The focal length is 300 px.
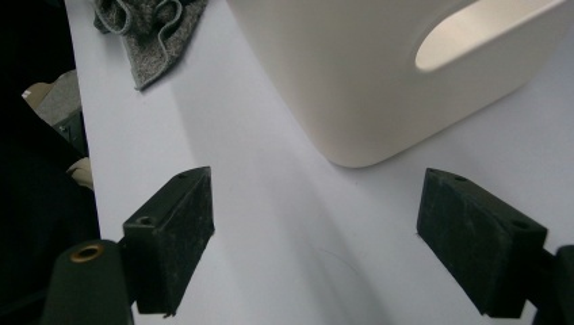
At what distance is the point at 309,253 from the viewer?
0.188 metres

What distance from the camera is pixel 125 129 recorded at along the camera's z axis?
11.22 inches

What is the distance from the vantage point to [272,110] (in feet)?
0.827

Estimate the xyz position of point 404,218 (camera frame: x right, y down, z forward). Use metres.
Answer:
(0.074, 0.035, 0.184)

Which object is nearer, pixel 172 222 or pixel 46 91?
pixel 172 222

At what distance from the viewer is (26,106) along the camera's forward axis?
0.461 m

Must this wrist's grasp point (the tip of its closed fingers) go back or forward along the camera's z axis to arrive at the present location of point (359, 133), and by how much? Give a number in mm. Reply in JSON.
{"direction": "forward", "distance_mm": 48}

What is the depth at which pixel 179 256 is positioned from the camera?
7.4 centimetres

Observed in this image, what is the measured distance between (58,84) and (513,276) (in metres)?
2.025

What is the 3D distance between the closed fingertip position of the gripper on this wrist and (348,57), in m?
0.050

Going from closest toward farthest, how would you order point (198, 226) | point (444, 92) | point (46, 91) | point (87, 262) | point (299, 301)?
point (87, 262) → point (198, 226) → point (444, 92) → point (299, 301) → point (46, 91)

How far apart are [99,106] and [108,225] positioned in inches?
5.71

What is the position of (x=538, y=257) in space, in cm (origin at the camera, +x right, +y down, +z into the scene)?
(5.6, 2.1, 6.5)

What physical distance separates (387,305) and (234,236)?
0.106 metres

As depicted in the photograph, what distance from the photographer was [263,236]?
20.1cm

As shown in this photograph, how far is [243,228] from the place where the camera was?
0.208 metres

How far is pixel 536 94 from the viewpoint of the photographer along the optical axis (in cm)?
20.2

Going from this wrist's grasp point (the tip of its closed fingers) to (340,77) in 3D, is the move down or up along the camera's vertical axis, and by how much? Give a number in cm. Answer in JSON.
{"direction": "up", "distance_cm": 4.2}

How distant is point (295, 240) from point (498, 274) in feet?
0.449

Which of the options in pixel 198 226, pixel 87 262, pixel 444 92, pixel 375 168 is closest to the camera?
pixel 87 262

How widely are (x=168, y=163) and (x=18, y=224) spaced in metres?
0.197

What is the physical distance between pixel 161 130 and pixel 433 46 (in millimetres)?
248

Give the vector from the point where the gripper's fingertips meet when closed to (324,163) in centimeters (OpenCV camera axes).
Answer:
(1.9, -0.6, 10.4)

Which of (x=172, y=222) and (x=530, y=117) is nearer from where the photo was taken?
(x=172, y=222)

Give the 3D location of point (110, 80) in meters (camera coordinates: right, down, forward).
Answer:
(-0.198, -0.092, 0.329)

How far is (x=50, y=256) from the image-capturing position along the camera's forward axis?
293 millimetres
